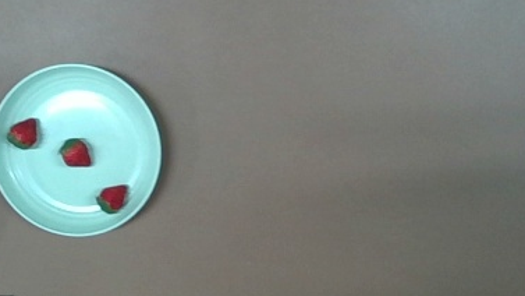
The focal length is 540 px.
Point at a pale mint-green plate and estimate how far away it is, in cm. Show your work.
Pixel: (77, 101)
Endpoints: (75, 64), (75, 235)
Size in the image = 235 - 64 = 171 px
Physical size: about 19.7 cm
Distance from the camera = focal length * physical size / size in the image = 540 * 19.7 / 171 = 62.2 cm
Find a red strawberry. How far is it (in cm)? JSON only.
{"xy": [74, 150], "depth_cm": 60.9}
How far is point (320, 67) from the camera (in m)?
0.616
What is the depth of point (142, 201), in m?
0.617
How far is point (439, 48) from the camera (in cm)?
60.9
